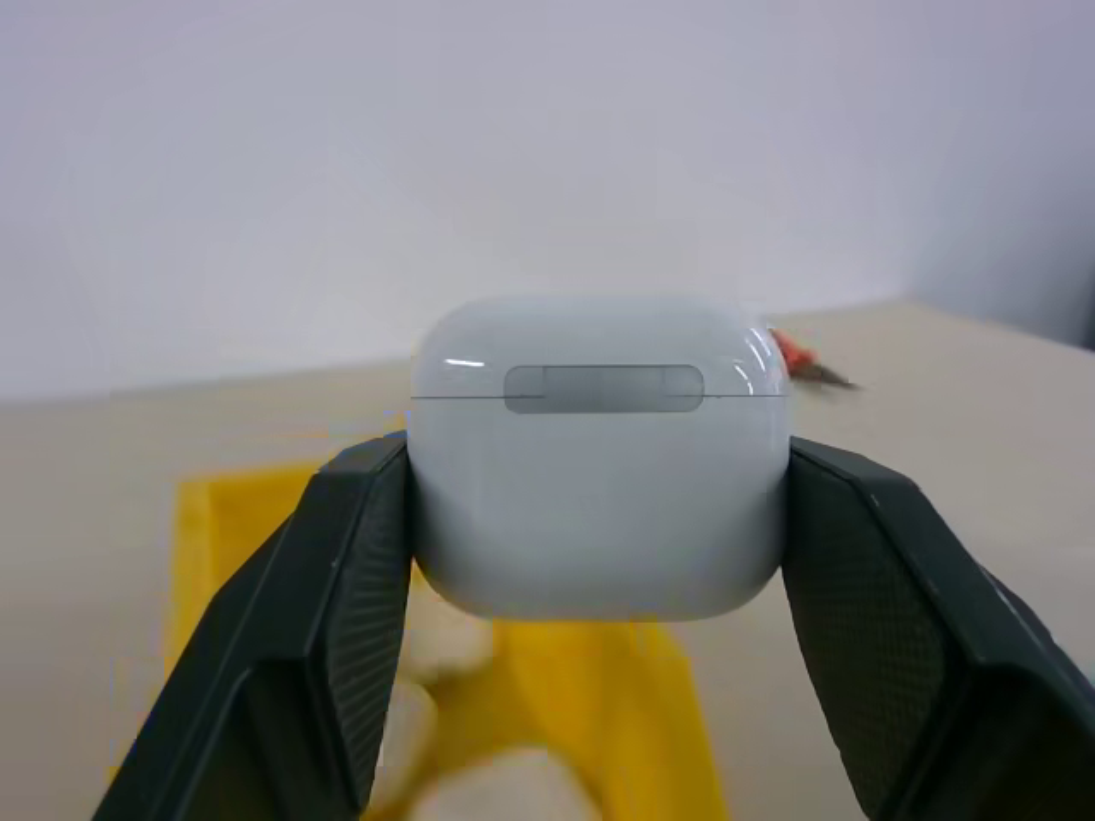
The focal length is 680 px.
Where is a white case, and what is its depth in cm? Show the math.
Position in the image: (597, 454)
Opposite edges: (411, 459), (787, 459)
Size in the image = 787 - 411 = 376 px
Real size ≈ 4.9 cm
Distance = focal length · real size / size in the image = 680 · 4.9 / 376 = 8.9 cm
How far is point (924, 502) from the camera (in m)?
0.072
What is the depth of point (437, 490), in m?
0.089
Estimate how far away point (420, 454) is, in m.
0.089
